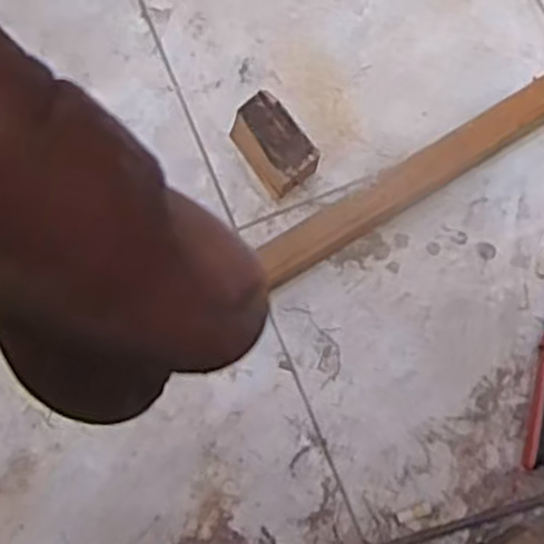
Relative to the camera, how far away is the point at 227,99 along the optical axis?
833 millimetres

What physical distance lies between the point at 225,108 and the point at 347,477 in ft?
1.248

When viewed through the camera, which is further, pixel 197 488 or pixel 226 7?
pixel 226 7

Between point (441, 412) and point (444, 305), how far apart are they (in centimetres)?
10.0

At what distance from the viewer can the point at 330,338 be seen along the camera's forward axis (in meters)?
0.781

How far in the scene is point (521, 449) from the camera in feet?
2.486

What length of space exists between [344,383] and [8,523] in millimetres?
327

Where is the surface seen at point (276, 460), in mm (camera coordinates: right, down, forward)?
(4, 170, 758)

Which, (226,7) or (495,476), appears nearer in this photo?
(495,476)

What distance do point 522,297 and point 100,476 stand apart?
42.7 cm

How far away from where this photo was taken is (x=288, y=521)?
74.7 centimetres

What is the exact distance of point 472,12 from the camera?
850 mm

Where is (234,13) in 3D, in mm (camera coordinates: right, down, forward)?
(-40, -274, 851)

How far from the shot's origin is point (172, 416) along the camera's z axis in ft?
2.501

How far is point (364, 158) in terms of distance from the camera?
32.02 inches

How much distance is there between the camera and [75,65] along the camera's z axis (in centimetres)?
84.1

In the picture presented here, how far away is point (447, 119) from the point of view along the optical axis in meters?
0.820

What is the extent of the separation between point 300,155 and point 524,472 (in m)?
0.354

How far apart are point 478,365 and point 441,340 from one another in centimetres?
4.1

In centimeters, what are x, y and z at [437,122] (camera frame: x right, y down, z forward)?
(16.8, -15.1, 82.0)
